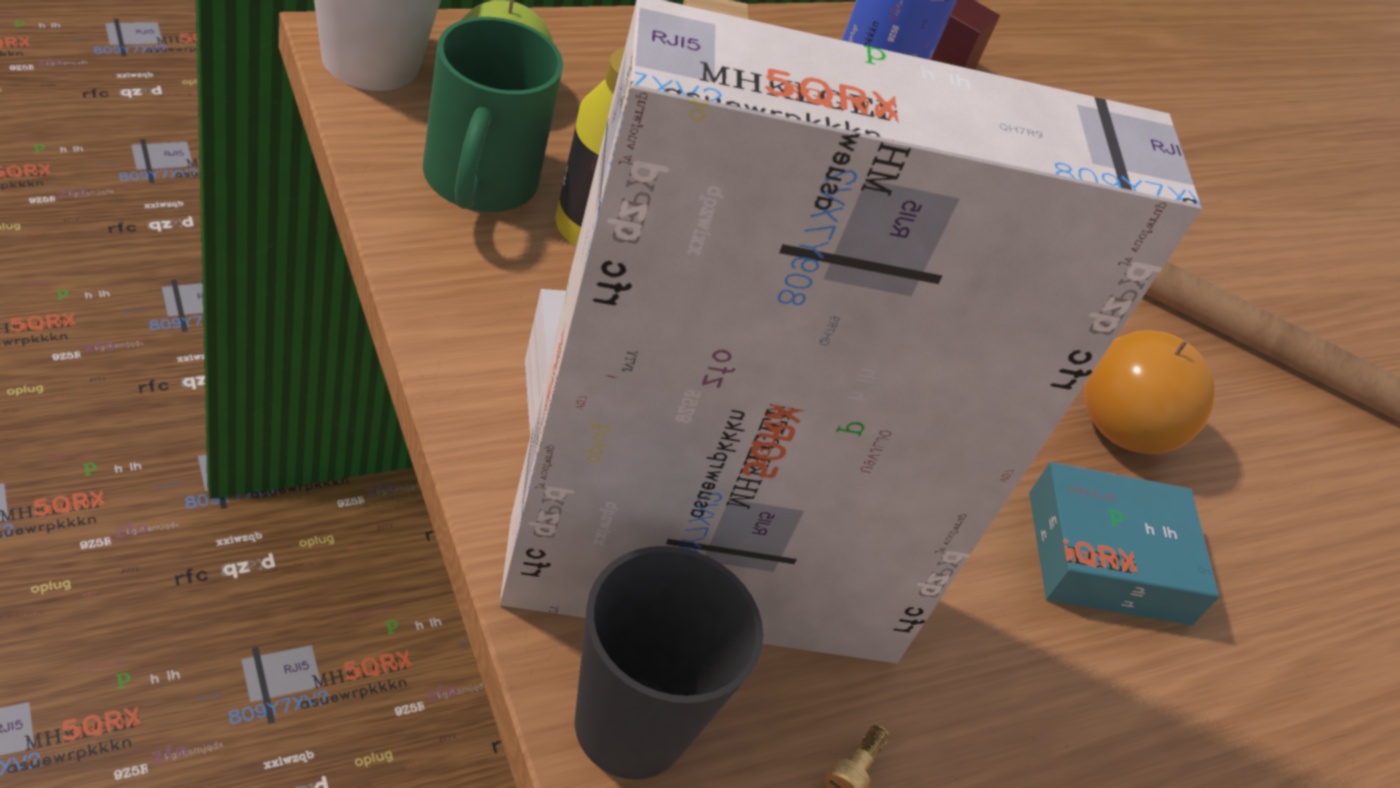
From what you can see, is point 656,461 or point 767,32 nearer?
point 767,32

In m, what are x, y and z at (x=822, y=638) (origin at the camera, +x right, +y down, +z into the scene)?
(0.058, 0.116, 0.670)

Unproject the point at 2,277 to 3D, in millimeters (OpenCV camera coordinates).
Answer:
(-907, -151, 1830)

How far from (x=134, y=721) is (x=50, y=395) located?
0.466m

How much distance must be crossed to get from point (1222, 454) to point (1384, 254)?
298 mm

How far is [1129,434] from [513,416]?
1.131ft

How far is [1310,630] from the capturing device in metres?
0.767

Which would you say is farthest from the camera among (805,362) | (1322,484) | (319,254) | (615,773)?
(319,254)

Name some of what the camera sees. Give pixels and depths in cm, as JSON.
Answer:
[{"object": "box", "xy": [827, 318], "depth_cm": 51.1}, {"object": "mug", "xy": [490, 113], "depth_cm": 77.0}]

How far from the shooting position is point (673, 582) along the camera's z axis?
59.9cm

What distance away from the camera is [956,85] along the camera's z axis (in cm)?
48.1

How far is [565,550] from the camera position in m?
0.620

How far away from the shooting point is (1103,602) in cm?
73.5

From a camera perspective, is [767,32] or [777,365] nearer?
[767,32]

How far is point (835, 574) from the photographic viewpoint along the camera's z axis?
63.0cm

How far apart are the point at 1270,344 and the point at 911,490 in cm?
42.6

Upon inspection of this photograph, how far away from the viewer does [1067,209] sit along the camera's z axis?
47.1cm

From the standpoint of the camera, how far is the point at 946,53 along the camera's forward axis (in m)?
1.009
